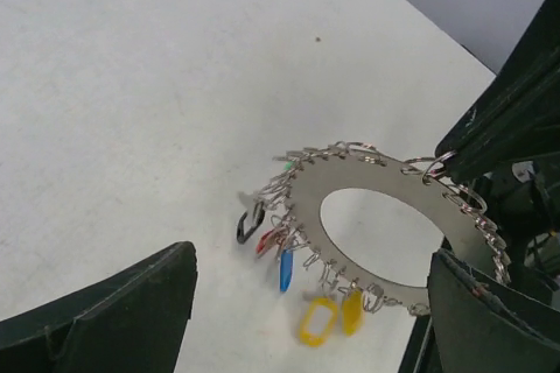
How far in front of the tool tip does the yellow key at (316,326) sit along the approach axis, ignoring sideways offset? (Unit: cm)

Looks like 8.5cm.

